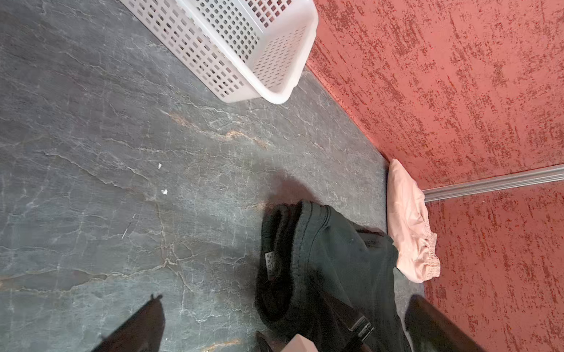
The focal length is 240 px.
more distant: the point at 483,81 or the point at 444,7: point at 483,81
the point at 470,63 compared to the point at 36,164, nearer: point at 36,164
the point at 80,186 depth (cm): 23.5
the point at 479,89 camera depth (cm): 56.4
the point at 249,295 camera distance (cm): 33.9
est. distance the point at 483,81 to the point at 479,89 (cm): 1.9
